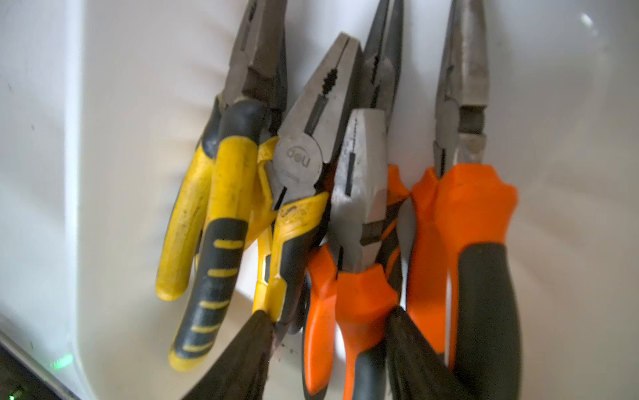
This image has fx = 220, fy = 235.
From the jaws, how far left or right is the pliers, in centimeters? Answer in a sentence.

Taken left-right from the claw, the pliers are located 1.2 cm to the right.

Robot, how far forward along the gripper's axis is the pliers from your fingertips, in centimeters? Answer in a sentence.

Looking down the gripper's axis, the fingertips are behind the pliers by 0.8 cm.

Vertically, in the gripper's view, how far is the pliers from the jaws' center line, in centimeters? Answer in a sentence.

The up/down offset of the pliers from the tool axis, in the end effector's frame, is 5.8 cm up.

